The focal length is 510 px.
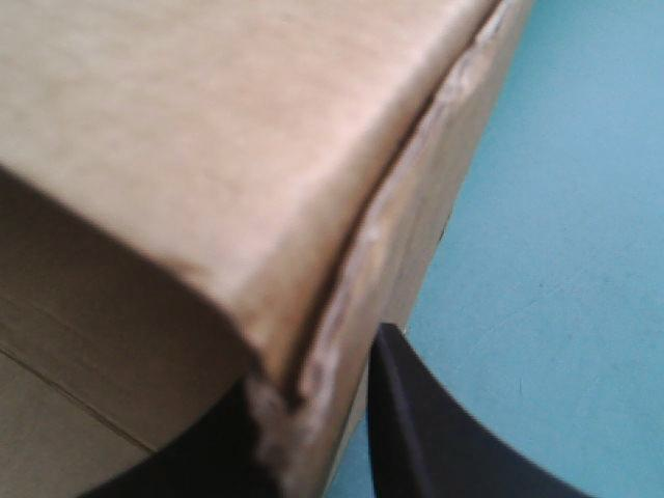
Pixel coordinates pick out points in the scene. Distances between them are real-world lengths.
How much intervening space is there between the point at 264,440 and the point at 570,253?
0.233 metres

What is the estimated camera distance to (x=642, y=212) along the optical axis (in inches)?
11.11

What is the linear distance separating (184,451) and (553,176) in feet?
0.894

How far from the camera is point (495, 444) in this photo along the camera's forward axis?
73 millimetres

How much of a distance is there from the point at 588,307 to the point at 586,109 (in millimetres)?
140

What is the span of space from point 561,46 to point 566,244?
0.543 feet

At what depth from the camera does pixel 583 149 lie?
12.02 inches

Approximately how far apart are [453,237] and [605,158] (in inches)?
4.46

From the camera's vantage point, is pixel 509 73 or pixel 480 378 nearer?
pixel 480 378

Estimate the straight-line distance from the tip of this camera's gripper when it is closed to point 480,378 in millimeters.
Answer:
127

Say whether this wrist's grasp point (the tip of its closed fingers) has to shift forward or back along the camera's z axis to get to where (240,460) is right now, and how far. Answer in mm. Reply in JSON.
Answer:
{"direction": "back", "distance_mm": 55}

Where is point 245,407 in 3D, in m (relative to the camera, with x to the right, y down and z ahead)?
(-0.014, 0.029, 0.082)

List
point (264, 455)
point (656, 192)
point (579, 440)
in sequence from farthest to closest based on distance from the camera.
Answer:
1. point (656, 192)
2. point (579, 440)
3. point (264, 455)

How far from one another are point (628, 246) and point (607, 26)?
0.192 meters

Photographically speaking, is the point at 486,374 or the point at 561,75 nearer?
the point at 486,374

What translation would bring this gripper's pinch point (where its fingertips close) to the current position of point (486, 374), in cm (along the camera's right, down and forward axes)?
(6.7, 3.4, 10.5)

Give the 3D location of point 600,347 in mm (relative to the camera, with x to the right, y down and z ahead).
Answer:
(124, 56, 238)

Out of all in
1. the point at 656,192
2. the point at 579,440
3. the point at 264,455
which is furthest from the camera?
the point at 656,192

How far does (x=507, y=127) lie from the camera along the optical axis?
311 mm

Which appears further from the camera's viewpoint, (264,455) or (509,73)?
(509,73)

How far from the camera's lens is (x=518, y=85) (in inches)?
13.09

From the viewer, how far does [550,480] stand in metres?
0.064

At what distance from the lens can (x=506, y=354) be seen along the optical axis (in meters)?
0.233

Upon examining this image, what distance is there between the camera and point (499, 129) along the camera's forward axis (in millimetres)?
310

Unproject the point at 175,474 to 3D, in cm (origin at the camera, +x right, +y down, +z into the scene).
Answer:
(-1.9, 3.0, 6.3)

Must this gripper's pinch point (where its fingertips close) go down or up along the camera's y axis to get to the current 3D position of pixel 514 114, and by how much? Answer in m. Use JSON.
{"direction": "up", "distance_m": 0.100}

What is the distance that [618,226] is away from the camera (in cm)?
27.6
